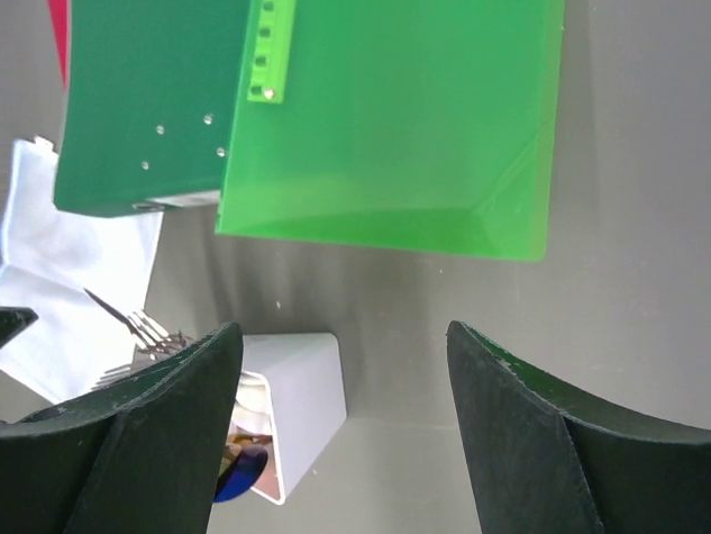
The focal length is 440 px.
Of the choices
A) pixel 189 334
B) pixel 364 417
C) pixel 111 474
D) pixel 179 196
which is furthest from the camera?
pixel 189 334

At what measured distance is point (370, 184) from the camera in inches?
12.67

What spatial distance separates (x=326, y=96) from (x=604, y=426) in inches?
12.32

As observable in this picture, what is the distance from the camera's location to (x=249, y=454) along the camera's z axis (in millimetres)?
265

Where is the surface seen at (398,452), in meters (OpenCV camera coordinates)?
(0.041, 0.178, 0.421)

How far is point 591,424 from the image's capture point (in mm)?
68

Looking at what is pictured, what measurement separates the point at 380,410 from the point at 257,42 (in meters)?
0.340

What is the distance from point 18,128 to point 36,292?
20.7 cm

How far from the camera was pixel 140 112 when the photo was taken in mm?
401

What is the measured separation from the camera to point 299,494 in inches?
18.28

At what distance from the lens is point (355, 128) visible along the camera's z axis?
0.327 meters

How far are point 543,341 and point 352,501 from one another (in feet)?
0.824

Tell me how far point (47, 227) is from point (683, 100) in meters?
0.667

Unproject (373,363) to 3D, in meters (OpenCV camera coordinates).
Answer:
(0.017, 0.092, 0.420)

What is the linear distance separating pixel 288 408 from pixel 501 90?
0.276 m

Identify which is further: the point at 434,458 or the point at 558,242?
the point at 434,458

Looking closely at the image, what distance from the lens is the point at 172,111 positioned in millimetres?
388

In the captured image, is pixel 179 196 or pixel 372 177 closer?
pixel 372 177

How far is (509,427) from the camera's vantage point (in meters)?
0.090

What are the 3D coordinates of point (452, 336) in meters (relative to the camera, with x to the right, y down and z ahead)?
(0.031, 0.023, 0.143)

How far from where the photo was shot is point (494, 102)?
313 mm

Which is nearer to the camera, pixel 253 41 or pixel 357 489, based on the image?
pixel 253 41

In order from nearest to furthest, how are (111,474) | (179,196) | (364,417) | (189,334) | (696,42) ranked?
(111,474), (696,42), (179,196), (364,417), (189,334)
